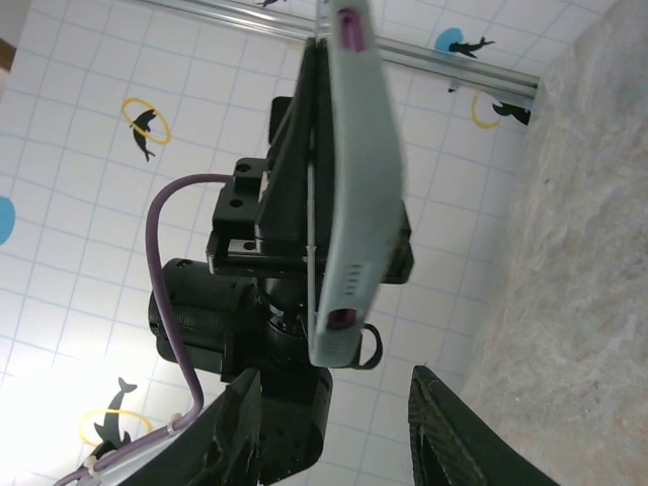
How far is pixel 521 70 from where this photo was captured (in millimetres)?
692

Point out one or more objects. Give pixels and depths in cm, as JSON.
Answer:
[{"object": "case", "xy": [354, 182], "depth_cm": 6.2}]

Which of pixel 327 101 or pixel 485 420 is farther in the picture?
pixel 485 420

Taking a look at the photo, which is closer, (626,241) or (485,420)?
(626,241)

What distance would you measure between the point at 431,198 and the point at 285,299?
0.559 meters

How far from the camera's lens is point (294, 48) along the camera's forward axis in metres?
0.738

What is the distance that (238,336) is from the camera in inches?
10.20

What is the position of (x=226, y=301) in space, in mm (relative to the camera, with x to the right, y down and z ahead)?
(-65, 37, 255)

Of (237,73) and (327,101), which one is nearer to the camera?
(327,101)

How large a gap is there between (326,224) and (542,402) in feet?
1.227

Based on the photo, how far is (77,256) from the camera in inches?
28.59

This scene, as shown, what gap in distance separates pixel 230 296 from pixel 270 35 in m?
0.638

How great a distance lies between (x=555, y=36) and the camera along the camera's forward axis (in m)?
0.588

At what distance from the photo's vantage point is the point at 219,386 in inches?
26.33

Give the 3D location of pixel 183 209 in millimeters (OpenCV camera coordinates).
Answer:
(-265, -64, 729)

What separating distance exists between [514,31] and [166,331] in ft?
2.132

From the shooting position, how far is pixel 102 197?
2.396ft

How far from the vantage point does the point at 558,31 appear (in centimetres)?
57.5
